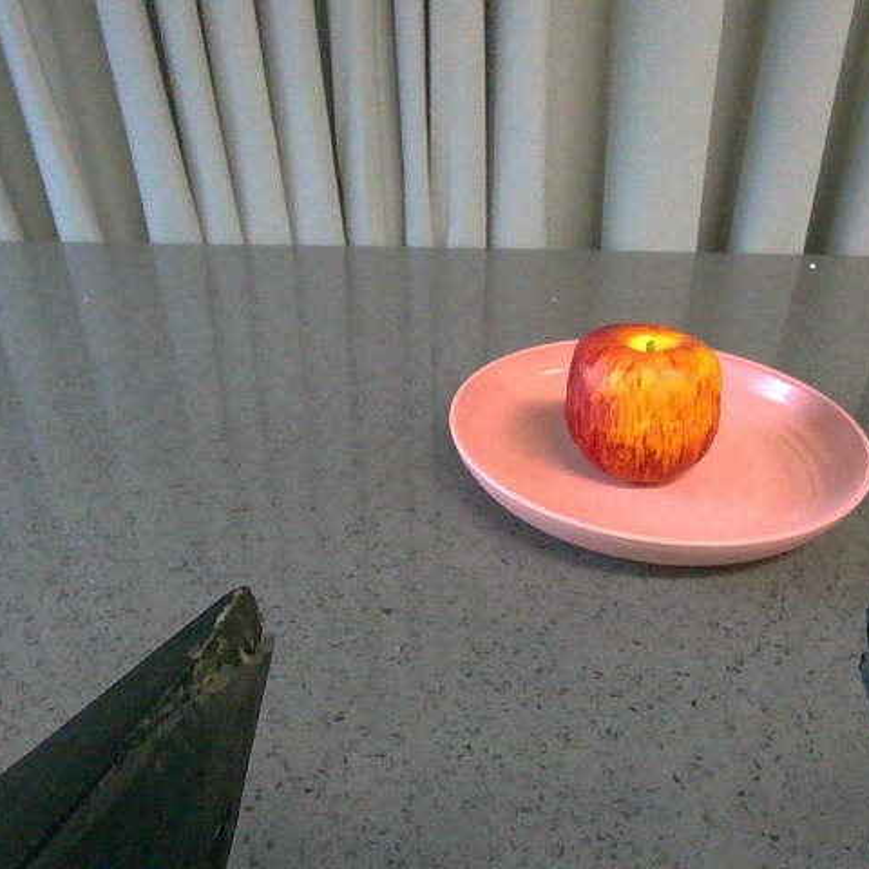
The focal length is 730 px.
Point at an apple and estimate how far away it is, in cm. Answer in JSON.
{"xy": [645, 381], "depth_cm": 29.9}
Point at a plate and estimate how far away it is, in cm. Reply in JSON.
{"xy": [786, 469], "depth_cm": 34.5}
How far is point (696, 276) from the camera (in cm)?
65.1
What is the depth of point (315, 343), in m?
0.497
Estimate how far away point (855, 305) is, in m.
0.591
